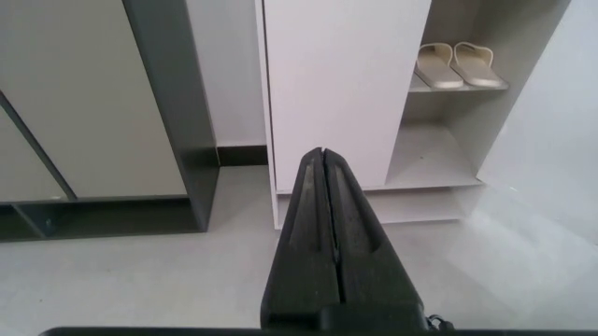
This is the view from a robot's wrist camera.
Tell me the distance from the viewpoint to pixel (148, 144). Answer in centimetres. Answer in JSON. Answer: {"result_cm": 61.4}
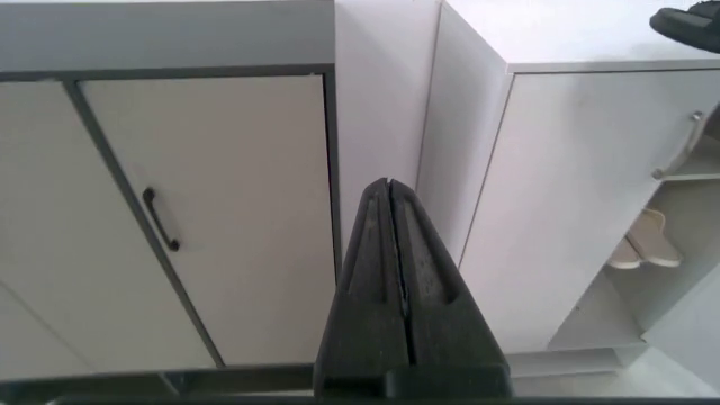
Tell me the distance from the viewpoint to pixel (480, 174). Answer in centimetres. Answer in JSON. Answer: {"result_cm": 47.5}
